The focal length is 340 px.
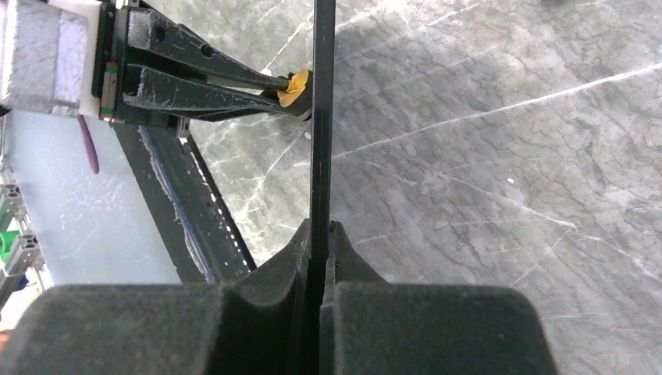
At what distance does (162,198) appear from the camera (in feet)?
1.407

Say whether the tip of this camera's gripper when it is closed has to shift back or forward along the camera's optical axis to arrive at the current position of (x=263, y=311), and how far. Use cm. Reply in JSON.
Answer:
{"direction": "back", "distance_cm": 10.5}

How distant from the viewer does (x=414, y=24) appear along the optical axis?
253mm

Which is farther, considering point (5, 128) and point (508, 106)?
point (5, 128)

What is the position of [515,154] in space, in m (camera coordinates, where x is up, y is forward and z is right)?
(0.021, 0.226, 0.120)

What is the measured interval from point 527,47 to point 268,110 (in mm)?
183

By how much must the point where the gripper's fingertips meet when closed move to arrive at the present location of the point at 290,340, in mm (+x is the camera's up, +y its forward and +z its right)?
(-8, -92, -2)

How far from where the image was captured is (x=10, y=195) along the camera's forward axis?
0.705 metres

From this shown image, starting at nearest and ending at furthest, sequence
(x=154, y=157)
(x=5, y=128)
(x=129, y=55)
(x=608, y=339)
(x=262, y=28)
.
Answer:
1. (x=129, y=55)
2. (x=608, y=339)
3. (x=262, y=28)
4. (x=154, y=157)
5. (x=5, y=128)

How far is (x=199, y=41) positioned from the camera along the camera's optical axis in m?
0.207

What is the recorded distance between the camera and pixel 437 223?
0.256m

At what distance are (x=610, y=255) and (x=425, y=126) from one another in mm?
142

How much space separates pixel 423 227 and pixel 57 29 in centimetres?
23.8

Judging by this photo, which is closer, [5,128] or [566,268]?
[566,268]

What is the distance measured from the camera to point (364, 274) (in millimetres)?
87

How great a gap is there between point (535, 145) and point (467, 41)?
85mm

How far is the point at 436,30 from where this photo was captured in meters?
0.246

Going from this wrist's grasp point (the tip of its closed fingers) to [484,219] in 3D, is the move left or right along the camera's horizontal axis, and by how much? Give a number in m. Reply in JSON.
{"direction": "right", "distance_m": 0.110}

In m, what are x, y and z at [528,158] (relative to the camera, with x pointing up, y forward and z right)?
(0.018, 0.222, 0.126)

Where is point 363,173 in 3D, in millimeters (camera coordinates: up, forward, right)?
(10, 285, 22)

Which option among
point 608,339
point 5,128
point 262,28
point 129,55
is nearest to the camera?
point 129,55

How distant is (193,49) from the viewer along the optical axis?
0.670 ft

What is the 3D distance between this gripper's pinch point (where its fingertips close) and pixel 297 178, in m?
0.177

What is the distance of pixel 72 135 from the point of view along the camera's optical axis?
55.4 cm

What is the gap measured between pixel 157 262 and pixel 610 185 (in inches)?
19.05

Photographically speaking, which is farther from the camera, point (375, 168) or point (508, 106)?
point (375, 168)

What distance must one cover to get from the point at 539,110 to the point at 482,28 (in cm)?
6.8
